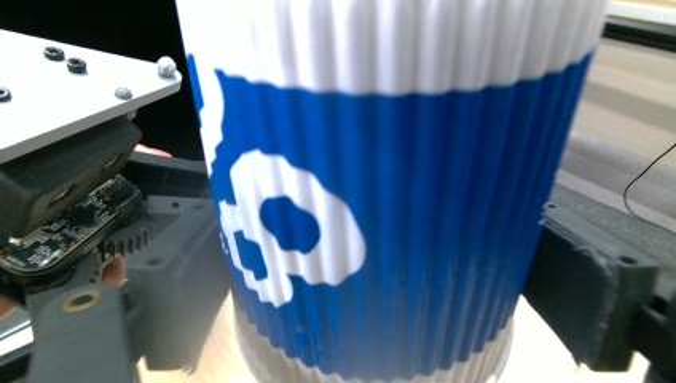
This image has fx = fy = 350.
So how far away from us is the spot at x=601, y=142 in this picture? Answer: The distance between the lens and the spot at x=601, y=142 is 1.374 metres.
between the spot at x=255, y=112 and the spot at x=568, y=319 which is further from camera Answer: Ranking the spot at x=255, y=112 and the spot at x=568, y=319 by depth, the farther comes out as the spot at x=568, y=319.
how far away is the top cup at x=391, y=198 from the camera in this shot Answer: The z-distance from the camera to the top cup at x=391, y=198 is 0.050 metres.
